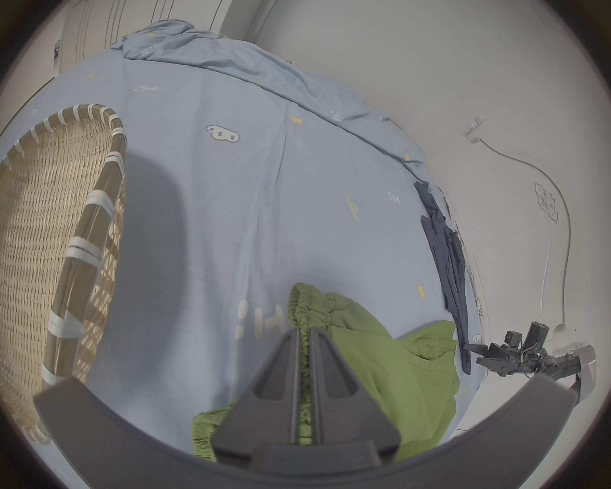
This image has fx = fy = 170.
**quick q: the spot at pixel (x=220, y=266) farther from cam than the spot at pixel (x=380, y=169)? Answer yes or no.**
no

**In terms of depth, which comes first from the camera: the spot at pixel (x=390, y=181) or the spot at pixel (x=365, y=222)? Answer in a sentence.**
Checking the spot at pixel (x=390, y=181) against the spot at pixel (x=365, y=222), the one with less depth is the spot at pixel (x=365, y=222).

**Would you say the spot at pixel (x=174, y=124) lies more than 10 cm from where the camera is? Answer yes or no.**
yes

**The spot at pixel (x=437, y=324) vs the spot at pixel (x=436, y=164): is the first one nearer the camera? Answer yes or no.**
yes

